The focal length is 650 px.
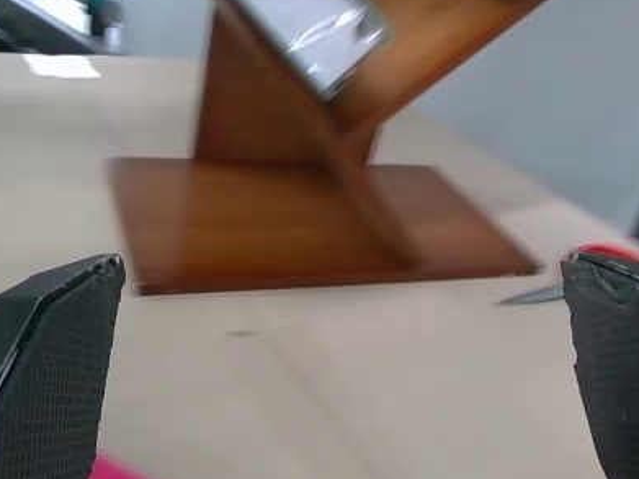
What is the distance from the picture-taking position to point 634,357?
0.08 metres

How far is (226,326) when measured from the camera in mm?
327

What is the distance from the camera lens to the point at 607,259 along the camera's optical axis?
93 millimetres

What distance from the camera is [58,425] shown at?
0.246 feet

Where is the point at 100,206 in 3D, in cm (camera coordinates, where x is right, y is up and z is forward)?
(-13.7, 2.0, 39.4)

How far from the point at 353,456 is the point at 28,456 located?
0.22m

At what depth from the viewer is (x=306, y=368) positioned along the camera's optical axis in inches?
12.40

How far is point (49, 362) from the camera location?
73 mm

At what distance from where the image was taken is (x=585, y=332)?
9.8cm

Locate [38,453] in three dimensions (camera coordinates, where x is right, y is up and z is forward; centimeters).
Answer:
(-3.1, -2.3, 6.9)

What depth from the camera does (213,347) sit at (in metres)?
0.31

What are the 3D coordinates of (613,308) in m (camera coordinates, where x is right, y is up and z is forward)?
(0.039, -0.009, 0.089)

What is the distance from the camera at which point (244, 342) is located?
1.051 ft
